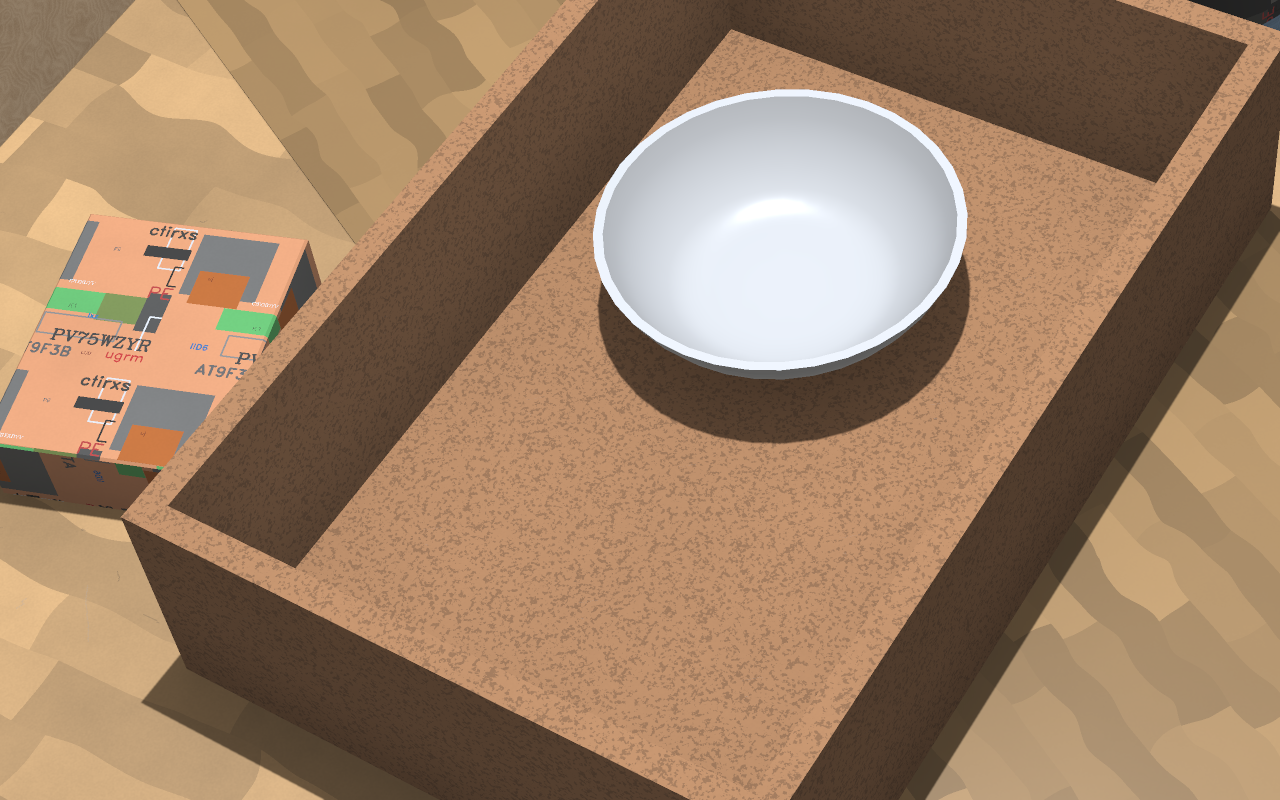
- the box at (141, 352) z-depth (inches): 32.9
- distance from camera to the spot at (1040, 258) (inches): 33.5
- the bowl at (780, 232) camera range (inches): 34.0
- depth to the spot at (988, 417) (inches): 32.1
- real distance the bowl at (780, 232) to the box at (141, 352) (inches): 7.9
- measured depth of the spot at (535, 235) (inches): 33.8
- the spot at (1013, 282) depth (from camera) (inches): 33.3
